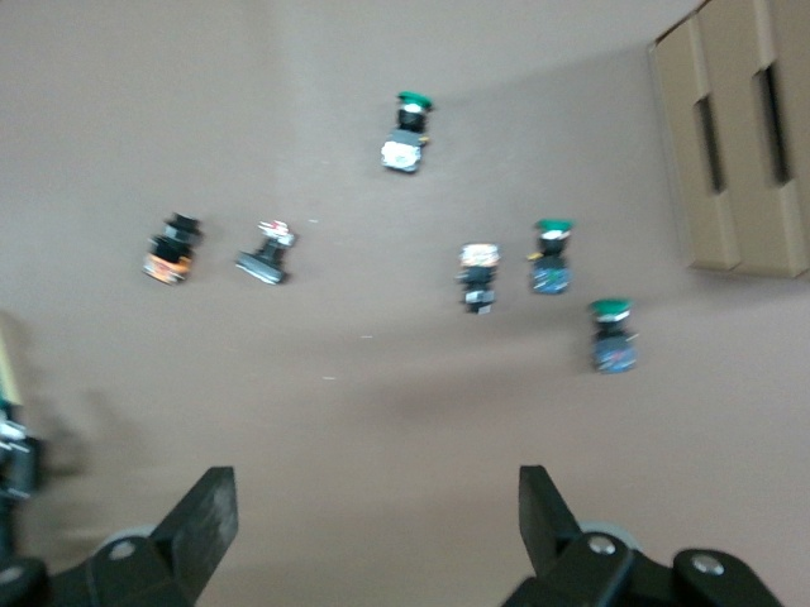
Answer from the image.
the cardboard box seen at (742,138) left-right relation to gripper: right
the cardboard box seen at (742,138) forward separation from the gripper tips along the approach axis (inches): 10.3
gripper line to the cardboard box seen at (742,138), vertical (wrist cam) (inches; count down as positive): -6.7
